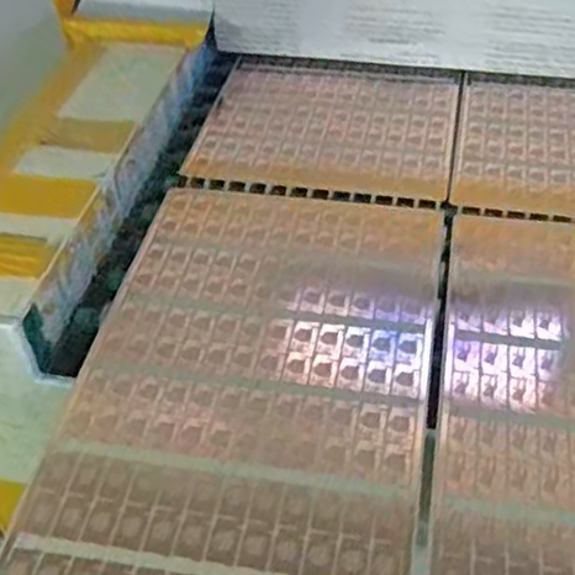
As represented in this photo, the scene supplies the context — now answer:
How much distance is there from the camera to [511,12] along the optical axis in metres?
0.984

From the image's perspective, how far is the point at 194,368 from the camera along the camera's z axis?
683 millimetres

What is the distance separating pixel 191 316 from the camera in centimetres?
73.1

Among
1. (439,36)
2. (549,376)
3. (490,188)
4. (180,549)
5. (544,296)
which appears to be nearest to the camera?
(180,549)

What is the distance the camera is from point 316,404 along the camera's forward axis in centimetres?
65.1

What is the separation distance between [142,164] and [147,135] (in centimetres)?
3.5

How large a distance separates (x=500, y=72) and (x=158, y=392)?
65.3 cm

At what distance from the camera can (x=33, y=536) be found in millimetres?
575

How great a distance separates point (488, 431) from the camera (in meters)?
0.632

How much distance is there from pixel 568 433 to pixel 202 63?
0.716m

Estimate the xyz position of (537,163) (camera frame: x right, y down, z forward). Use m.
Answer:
(0.293, -0.145, 0.900)

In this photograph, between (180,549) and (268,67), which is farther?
(268,67)

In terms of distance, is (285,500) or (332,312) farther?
(332,312)

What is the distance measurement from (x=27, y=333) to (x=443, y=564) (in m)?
0.401

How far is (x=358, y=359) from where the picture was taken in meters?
0.689

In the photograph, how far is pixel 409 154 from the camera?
921mm

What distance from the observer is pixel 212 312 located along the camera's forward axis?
73.3cm

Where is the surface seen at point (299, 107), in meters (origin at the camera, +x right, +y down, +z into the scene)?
(0.015, -0.229, 0.995)

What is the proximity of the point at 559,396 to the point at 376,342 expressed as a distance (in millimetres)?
166

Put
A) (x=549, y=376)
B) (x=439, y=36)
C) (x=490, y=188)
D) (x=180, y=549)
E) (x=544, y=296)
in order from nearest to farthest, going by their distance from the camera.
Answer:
(x=180, y=549) → (x=549, y=376) → (x=544, y=296) → (x=490, y=188) → (x=439, y=36)

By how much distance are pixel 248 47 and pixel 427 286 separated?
0.519 meters

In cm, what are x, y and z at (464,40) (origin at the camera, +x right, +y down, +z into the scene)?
(23.3, -32.4, 102.0)

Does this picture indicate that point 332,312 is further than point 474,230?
No
